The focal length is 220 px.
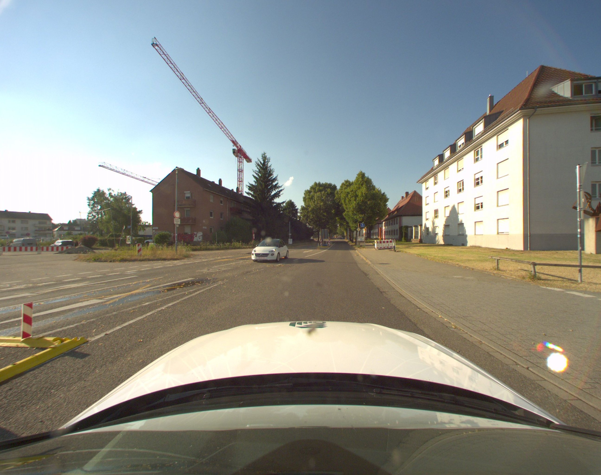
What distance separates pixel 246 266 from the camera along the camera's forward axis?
12078mm

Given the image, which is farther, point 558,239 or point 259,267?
point 558,239

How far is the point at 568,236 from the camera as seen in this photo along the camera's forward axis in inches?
720

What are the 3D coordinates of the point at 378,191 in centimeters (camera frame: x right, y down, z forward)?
(1034, -610, 3133)

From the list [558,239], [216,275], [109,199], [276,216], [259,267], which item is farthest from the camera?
[109,199]

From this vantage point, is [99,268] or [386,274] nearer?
[386,274]

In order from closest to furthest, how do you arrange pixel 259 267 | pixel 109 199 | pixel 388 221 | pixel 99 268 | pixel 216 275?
pixel 216 275
pixel 259 267
pixel 99 268
pixel 109 199
pixel 388 221

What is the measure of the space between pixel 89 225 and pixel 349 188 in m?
92.3

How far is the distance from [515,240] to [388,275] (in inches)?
723

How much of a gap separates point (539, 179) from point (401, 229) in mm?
38433

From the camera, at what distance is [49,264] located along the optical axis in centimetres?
1571

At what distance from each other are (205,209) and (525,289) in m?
38.6

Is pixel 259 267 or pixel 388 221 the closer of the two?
pixel 259 267

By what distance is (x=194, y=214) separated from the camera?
120 ft

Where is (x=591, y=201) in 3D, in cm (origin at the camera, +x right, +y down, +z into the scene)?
(2301, -276, 1805)

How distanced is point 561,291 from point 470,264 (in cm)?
552

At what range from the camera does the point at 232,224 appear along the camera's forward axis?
3974cm

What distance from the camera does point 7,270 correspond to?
1302cm

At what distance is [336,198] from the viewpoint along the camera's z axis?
60.7m

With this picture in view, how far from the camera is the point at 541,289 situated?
21.2ft

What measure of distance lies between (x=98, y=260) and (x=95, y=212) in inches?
3352

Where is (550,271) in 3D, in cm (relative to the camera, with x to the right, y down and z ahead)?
(964, 138, 884)

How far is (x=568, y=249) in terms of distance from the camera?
18232 millimetres
